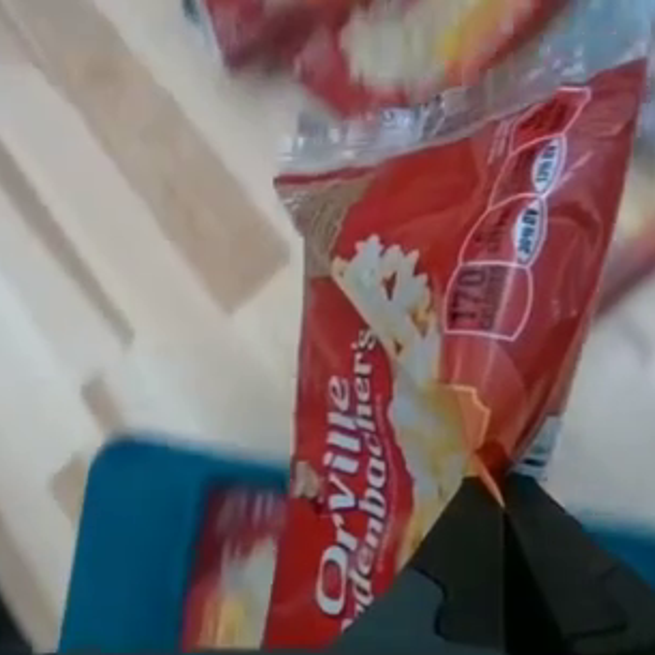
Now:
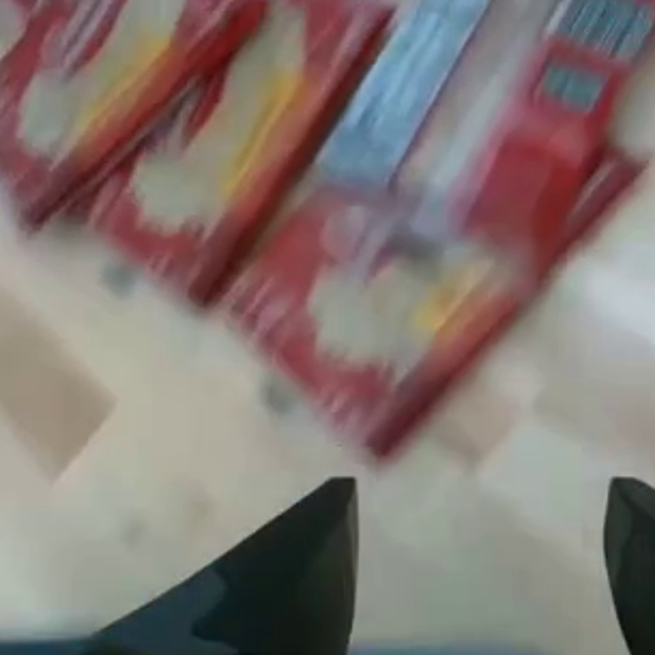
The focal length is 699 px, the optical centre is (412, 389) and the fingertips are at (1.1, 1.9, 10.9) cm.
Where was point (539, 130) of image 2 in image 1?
out of view
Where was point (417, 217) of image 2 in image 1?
[647, 112]
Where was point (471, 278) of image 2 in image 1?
out of view
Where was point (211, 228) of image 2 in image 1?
[423, 92]
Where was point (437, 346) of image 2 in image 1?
[640, 239]
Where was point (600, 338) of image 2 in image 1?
out of view
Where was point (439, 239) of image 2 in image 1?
out of view
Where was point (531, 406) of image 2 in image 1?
out of view
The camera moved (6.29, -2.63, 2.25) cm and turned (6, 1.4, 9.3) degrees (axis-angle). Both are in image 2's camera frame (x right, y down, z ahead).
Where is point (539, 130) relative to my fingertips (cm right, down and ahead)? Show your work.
In image 1: out of view, so can't triangulate
Depth by eye: about 25.2 cm
Right of the camera = (x - centre x) * depth / focal length = (539 - 412) * 25.2 / 699 = 4.6 cm
Down from the camera = (y - centre y) * depth / focal length = (130 - 389) * 25.2 / 699 = -9.3 cm
Offset = (right, down, depth) - fingertips = (4.6, -9.3, 25.2) - (1.1, 1.9, 10.9) = (3.5, -11.2, 14.3) cm
Is that point where the fingertips would close? no
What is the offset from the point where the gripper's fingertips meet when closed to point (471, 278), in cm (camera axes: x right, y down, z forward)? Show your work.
In image 1: out of view, so can't triangulate
Depth by eye: about 25.1 cm
Right of the camera = (x - centre x) * depth / focal length = (471 - 412) * 25.1 / 699 = 2.1 cm
Down from the camera = (y - centre y) * depth / focal length = (278 - 389) * 25.1 / 699 = -4.0 cm
Offset = (right, down, depth) - fingertips = (2.1, -4.0, 25.1) - (1.1, 1.9, 10.9) = (1.0, -5.9, 14.2) cm
Is that point where the fingertips would close? no
